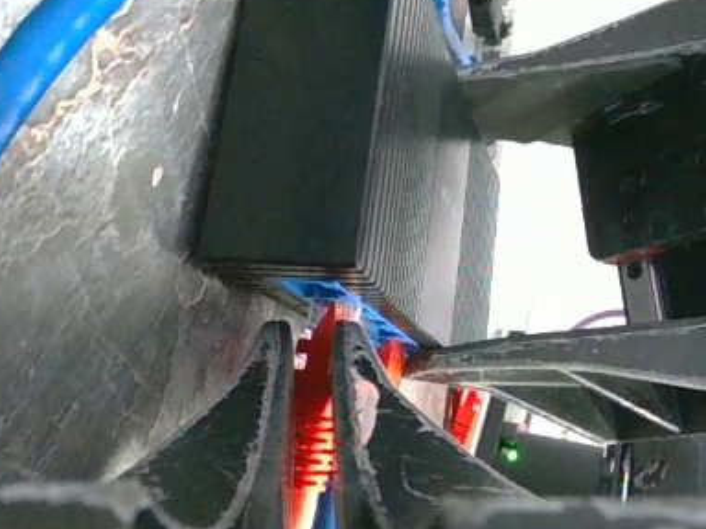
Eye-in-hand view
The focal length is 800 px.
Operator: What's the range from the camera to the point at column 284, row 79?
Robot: 13.6 cm
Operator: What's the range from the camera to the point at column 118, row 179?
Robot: 11.5 cm
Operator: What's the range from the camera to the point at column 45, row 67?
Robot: 7.8 cm
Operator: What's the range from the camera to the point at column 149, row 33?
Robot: 11.7 cm
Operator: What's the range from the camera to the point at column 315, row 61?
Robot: 13.6 cm
